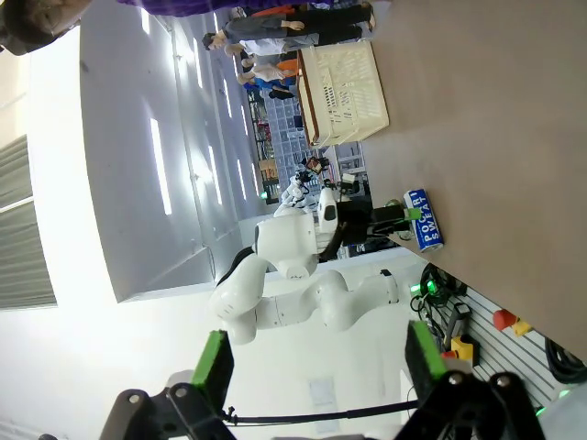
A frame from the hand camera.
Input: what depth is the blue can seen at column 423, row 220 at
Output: Around 64 cm.
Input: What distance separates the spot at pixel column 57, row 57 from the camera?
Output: Roughly 170 cm.
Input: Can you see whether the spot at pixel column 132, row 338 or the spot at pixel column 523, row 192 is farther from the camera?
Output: The spot at pixel column 132, row 338 is more distant.
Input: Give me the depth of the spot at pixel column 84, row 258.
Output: Its depth is about 191 cm.
